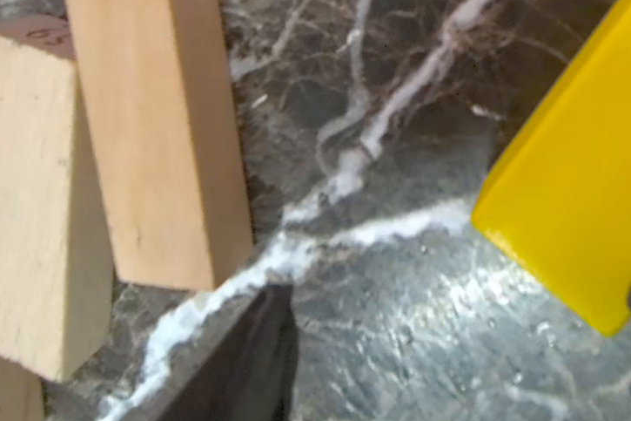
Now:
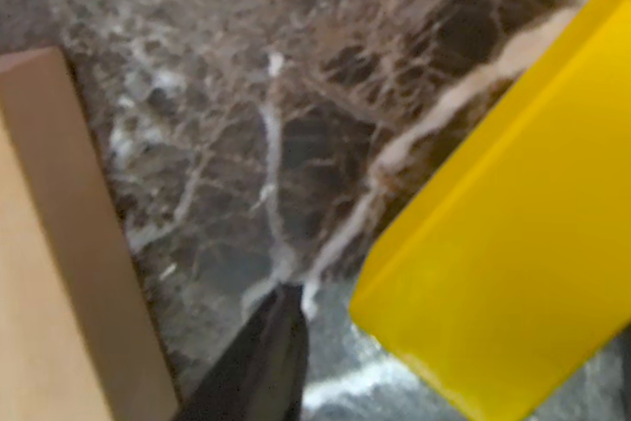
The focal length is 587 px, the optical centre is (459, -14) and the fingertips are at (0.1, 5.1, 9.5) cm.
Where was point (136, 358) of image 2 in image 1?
[223, 173]
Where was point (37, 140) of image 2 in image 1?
out of view
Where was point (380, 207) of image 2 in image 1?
[449, 61]
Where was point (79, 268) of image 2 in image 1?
[195, 72]
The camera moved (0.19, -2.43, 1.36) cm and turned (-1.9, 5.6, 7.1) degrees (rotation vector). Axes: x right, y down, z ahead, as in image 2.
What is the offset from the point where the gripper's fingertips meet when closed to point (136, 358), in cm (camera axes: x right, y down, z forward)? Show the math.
In image 1: (223, 173)
Lens distortion: small
With the camera's turn undone = (223, 173) rotated by (1.9, -5.6, -7.1) degrees = (182, 192)
Parallax in y = 192 − 358 = -166 px
Pixels from centre = 192 − (-14) = 206 px
Depth = (focal length × move down − pixels from centre × move ahead) ÷ parallax = (587 × (-2.43) − 206 × 1.36) ÷ (-166) = (-1426.41 − 280.16) ÷ (-166) = -1706.57 ÷ (-166) = 10.3 cm
Right of the camera ≈ -5.7 cm
Down from the camera ≈ 6.1 cm
From the fingertips = (right, down, depth) − fingertips = (-5.7, 6.1, 10.3) − (0.1, 5.1, 9.5) = (-5.8, 1.0, 0.8) cm
Would the fingertips close on that exact spot? no
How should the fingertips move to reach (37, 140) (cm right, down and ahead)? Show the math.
In image 1: out of view, so can't triangulate
Depth ≈ 9.2 cm
Right of the camera = (x − centre x) × depth ÷ focal length = (37 − 459) × 9.2 ÷ 587 = -6.6 cm
Down from the camera = (y − centre y) × depth ÷ focal length = (140 − (-14)) × 9.2 ÷ 587 = 2.4 cm
From the fingertips = (right, down, depth) − fingertips = (-6.6, 2.4, 9.2) − (0.1, 5.1, 9.5) = (-6.7, -2.7, -0.3) cm
Would the fingertips close on that exact spot? no
